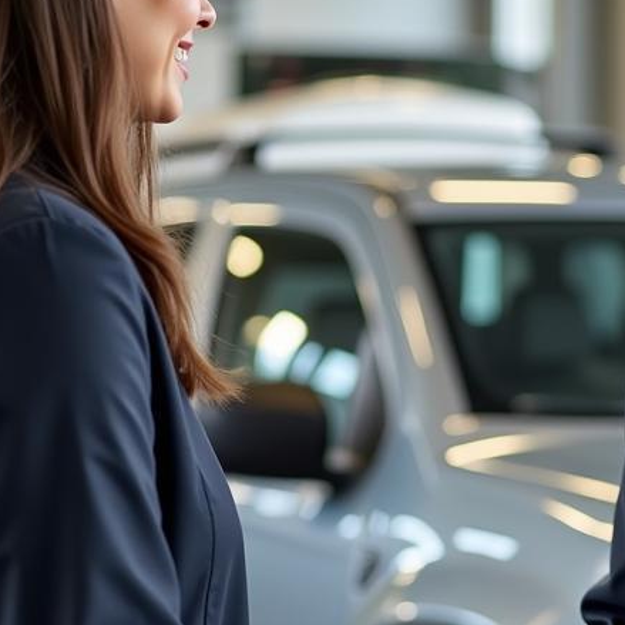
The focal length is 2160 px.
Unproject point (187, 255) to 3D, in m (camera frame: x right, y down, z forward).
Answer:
(-0.27, -0.12, 4.73)

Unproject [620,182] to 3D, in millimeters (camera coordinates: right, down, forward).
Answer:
(629, -265, 4390)

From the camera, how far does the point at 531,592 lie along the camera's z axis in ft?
10.7

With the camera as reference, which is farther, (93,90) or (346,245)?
(346,245)

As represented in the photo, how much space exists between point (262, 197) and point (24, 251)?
299cm

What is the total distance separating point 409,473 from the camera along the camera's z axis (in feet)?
12.3

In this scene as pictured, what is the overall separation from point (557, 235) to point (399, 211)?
326 millimetres

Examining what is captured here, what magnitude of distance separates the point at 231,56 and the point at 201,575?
15.0m

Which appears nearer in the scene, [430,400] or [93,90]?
[93,90]

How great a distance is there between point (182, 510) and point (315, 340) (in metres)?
2.67

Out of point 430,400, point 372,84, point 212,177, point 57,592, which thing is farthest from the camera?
point 372,84

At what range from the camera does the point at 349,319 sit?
4154 mm

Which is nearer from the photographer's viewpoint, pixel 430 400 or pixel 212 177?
pixel 430 400

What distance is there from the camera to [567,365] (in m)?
4.03

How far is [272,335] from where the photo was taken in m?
4.42

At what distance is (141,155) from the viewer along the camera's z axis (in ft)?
6.24

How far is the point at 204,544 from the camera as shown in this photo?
163cm

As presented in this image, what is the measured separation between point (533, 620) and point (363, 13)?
14506mm

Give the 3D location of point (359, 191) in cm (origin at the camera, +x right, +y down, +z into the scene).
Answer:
(9, -24, 423)

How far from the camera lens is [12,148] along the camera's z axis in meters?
1.62

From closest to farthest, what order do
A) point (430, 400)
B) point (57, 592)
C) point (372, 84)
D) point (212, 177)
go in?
point (57, 592)
point (430, 400)
point (212, 177)
point (372, 84)

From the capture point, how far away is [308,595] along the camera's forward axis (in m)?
3.97

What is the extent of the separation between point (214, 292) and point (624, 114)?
11.3 m
